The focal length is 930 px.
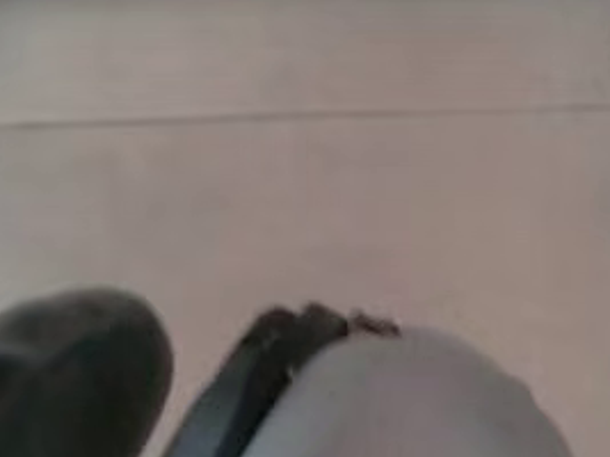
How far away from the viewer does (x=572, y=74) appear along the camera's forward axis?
1.628 ft

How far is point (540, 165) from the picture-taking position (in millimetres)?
490

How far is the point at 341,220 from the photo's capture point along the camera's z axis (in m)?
0.49

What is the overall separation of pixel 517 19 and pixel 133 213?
9.26 inches

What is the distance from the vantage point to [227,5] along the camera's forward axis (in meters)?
0.51

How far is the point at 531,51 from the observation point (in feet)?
1.64

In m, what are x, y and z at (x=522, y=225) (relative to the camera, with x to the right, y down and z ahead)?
(0.118, -0.002, 0.486)

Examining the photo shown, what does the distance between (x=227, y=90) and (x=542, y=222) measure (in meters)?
0.18

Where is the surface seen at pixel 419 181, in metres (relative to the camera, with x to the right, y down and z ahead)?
(0.063, -0.026, 0.491)

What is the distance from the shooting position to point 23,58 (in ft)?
1.67

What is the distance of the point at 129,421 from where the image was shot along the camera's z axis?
9.5 centimetres

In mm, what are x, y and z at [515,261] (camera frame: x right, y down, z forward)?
(113, 17, 483)

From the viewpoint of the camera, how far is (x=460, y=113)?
496 mm

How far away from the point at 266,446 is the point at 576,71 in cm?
41.3

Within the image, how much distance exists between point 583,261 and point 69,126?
11.25 inches

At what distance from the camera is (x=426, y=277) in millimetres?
483
